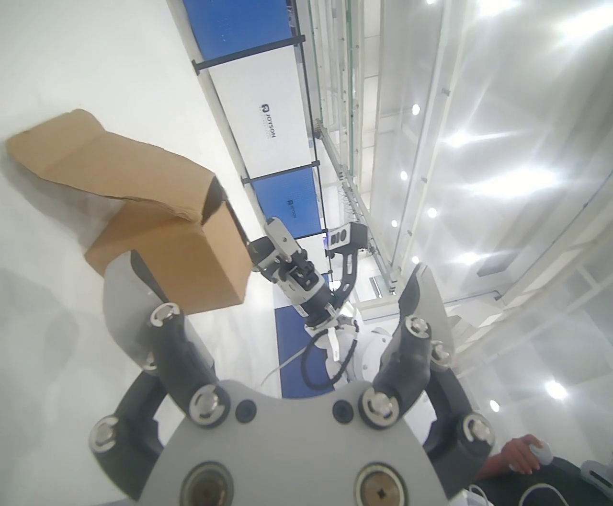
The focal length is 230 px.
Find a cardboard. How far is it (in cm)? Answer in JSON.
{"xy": [177, 216], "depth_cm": 14.6}
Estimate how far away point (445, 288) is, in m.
6.330
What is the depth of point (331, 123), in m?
5.948
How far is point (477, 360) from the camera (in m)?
6.126
